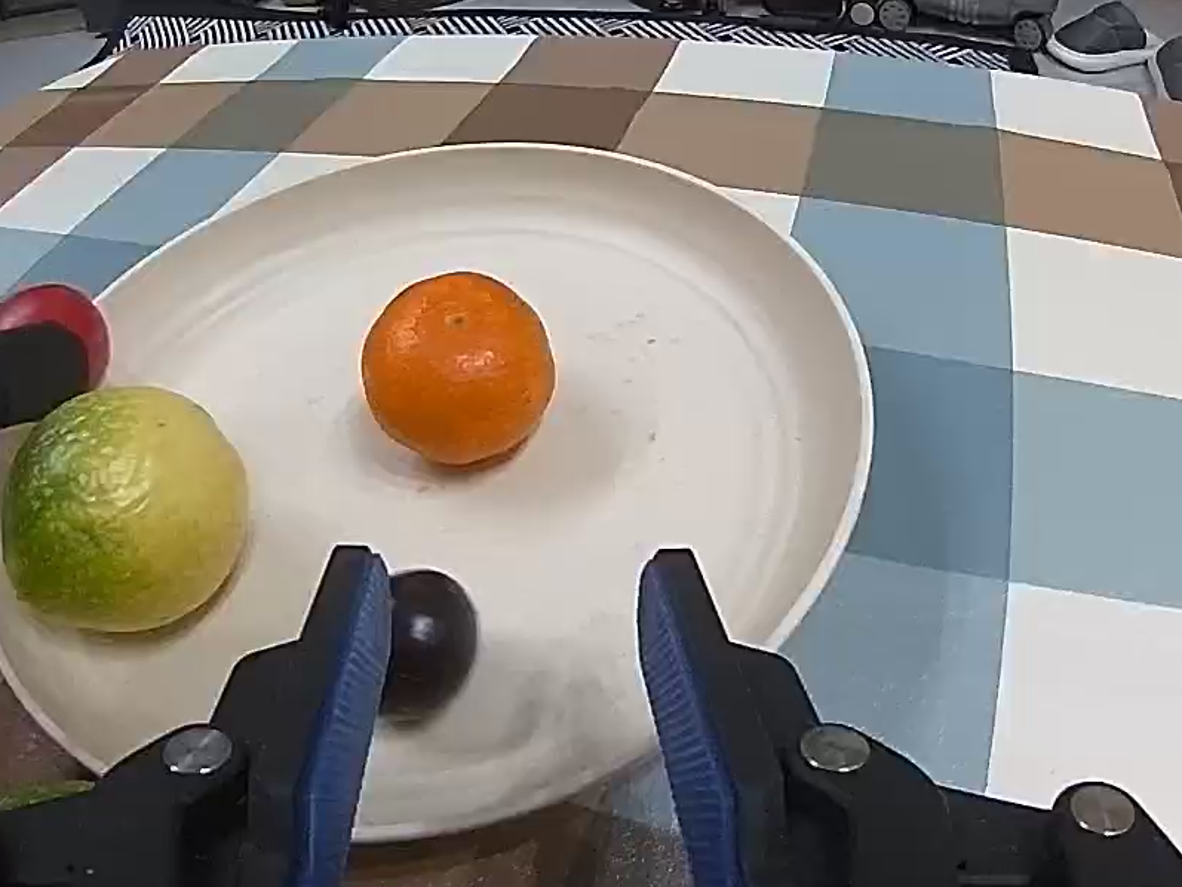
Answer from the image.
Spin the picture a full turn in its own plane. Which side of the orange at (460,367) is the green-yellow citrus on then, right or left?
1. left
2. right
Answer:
1
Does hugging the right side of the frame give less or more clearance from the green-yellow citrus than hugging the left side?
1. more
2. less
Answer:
1
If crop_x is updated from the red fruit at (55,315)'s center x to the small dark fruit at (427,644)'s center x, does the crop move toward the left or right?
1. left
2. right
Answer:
2
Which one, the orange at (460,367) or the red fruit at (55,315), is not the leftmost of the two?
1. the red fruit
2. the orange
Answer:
2
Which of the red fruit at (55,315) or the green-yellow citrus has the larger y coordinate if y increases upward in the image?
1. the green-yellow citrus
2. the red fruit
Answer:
2
